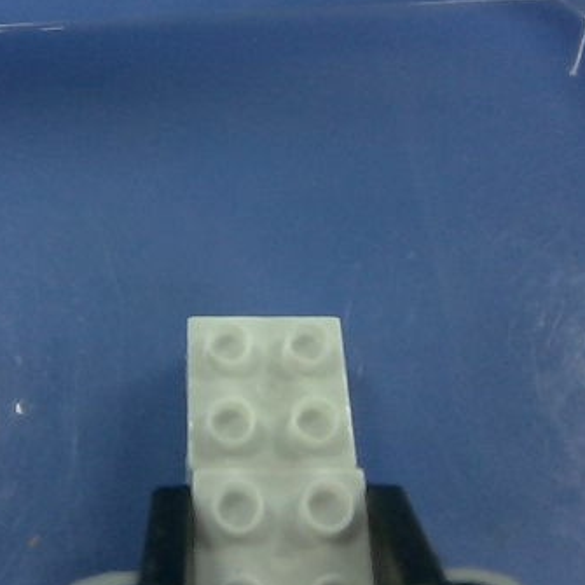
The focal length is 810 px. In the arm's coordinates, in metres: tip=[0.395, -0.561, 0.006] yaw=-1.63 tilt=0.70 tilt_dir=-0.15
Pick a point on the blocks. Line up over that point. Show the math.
Blocks: at (268, 404)
Going straight down, the gripper lands at: (280, 542)
Error right in the picture ≈ -0.003 m
Error up in the picture ≈ 0.022 m
Picture right, in the arm's axes = (cos(yaw), sin(yaw)) = (cos(-1.63), sin(-1.63)) = (-0.059, -0.998)
Picture up, in the arm's axes = (-sin(yaw), cos(yaw)) = (0.998, -0.059)
Move = error right * picture right + error up * picture up = -0.003 * (-0.059, -0.998) + 0.022 * (0.998, -0.059) = (0.022, 0.002) m
New position = tip + move = (0.395, -0.561) + (0.022, 0.002) = (0.417, -0.559) m
Distance to move = sqrt(0.022^2 + 0.002^2) = 0.022 m
Already lined up (within 0.02 m)? 0.022 >= 0.02, so no
